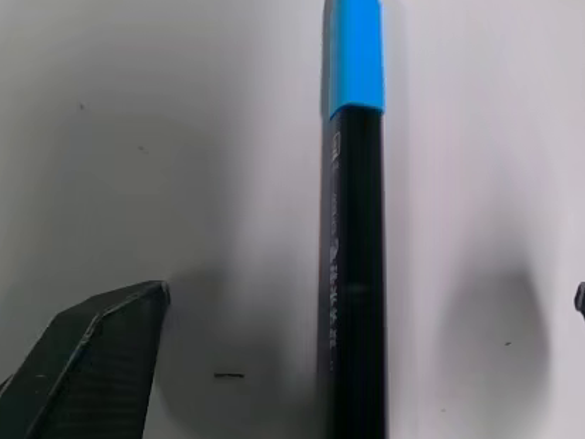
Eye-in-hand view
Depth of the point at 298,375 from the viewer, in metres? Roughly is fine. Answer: approximately 0.10 m
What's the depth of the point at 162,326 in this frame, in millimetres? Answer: approximately 101 mm
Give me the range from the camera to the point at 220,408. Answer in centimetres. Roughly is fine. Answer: approximately 10 cm
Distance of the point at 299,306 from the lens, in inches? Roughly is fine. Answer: approximately 4 in
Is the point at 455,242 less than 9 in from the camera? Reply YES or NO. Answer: YES
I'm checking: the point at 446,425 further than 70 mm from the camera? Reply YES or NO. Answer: YES
